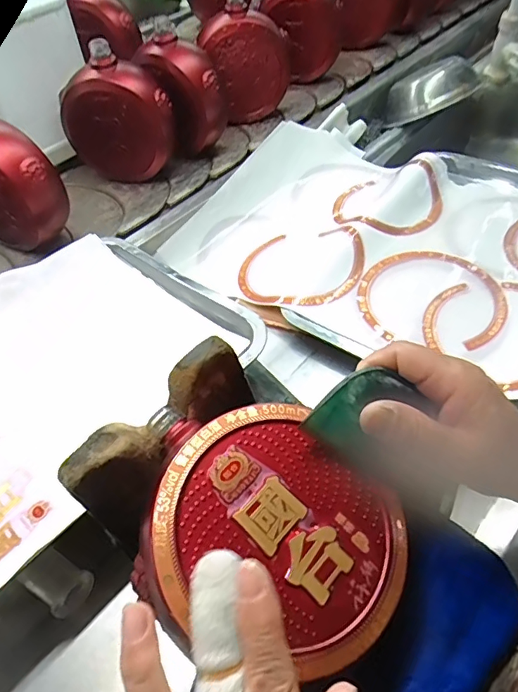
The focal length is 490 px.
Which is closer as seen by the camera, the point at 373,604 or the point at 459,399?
the point at 373,604

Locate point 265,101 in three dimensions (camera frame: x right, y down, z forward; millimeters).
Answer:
(10, -366, 729)

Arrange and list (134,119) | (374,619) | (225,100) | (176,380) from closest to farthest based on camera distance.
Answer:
(374,619), (176,380), (134,119), (225,100)

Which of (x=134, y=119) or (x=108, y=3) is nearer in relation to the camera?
(x=134, y=119)

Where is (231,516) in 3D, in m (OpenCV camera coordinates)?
(-0.014, 0.085, 0.241)

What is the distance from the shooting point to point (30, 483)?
34.6cm

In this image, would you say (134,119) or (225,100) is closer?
(134,119)

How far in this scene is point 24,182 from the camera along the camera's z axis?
0.49 m

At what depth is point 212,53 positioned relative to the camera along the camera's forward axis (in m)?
0.68

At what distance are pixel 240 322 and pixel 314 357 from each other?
98mm

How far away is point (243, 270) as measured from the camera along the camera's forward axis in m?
0.55

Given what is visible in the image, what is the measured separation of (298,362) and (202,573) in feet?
0.91

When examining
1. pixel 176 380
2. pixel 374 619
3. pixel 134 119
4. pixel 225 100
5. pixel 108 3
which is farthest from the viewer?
pixel 108 3

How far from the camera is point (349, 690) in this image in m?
0.19

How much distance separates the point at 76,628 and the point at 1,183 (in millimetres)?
412

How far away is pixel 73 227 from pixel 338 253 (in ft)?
1.08

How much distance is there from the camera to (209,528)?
23.7 cm

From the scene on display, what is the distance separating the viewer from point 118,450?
26.6 centimetres

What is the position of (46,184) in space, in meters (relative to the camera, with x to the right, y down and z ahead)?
(-0.223, -0.169, 0.509)

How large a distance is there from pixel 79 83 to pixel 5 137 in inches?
5.40

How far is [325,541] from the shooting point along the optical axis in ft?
0.80

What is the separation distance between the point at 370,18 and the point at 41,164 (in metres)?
0.72

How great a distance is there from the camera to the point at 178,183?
25.07 inches
